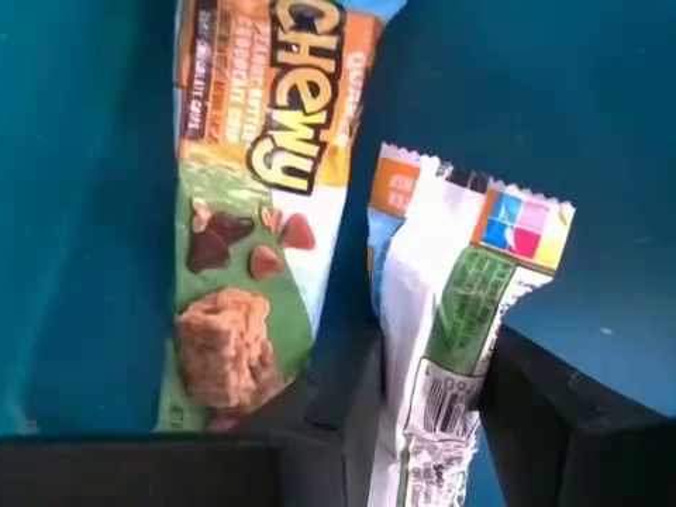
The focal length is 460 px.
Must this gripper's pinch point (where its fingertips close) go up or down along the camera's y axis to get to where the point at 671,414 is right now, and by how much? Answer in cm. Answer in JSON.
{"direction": "down", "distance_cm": 3.0}

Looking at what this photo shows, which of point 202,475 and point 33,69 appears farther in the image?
point 33,69

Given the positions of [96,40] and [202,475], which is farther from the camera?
[96,40]

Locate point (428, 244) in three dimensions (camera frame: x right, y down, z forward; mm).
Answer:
(17, -2, 86)

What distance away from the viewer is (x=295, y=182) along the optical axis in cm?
8.5

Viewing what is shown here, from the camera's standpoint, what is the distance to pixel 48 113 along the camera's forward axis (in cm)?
9.4

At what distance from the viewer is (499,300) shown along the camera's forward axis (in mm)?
84

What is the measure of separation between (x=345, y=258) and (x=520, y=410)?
0.165ft

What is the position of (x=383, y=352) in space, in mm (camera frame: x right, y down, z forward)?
(9, 20, 93)

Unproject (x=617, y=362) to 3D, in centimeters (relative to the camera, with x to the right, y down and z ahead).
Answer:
(7.7, 3.0, 11.9)

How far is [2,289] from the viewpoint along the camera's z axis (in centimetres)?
10.9

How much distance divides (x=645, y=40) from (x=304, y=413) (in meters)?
0.100

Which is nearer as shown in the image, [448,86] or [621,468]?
[621,468]

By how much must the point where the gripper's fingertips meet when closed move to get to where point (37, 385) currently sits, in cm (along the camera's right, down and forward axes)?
(-9.6, 1.4, 1.3)

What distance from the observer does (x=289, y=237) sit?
8.8 centimetres

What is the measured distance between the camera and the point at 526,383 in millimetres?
70

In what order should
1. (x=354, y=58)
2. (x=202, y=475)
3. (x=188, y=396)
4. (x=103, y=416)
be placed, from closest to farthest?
(x=202, y=475) → (x=354, y=58) → (x=188, y=396) → (x=103, y=416)

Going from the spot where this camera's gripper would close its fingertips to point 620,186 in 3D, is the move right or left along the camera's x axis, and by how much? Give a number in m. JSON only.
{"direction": "right", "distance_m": 0.044}

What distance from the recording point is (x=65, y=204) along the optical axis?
0.337 feet

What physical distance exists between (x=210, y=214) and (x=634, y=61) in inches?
3.65

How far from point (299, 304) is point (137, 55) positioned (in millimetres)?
57

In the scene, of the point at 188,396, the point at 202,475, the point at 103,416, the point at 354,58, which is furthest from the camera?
the point at 103,416

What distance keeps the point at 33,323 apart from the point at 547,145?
0.409ft

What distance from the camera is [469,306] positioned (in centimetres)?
8.5

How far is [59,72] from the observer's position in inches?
3.60

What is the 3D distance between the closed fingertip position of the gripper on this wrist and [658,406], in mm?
80

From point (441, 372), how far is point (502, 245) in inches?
1.07
